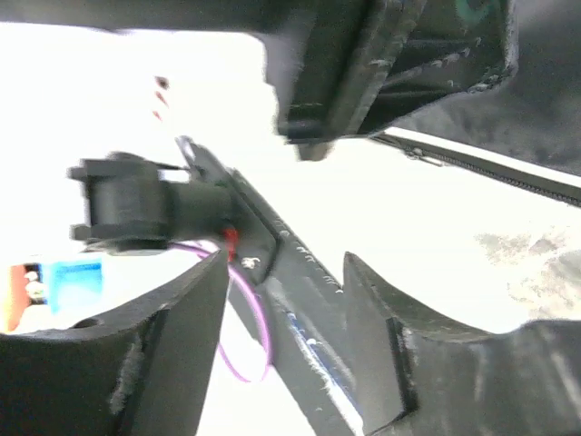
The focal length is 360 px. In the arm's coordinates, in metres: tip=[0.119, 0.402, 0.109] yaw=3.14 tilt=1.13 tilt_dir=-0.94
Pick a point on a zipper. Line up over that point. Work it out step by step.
Zipper: pixel (428, 153)
Where the gripper would land: (425, 241)
Offset right in the image ≈ 0.001 m
Offset up in the image ≈ 0.051 m
Image right, in the arm's axes = (cos(yaw), sin(yaw)) = (cos(3.14), sin(3.14)) = (-1.000, 0.002)
Image up, in the arm's axes = (-sin(yaw), cos(yaw)) = (-0.002, -1.000)
Move = offset right × image right + offset up × image up = 0.001 × (-1.000, 0.002) + 0.051 × (-0.002, -1.000) = (-0.001, -0.051) m
Goal = tip + move = (0.119, 0.402) + (-0.001, -0.051) = (0.118, 0.351) m
Distance to move = √((-0.001)² + (-0.051)²) = 0.051 m
Lined up to begin with (within 0.02 m)? 0.051 ≥ 0.02, so no
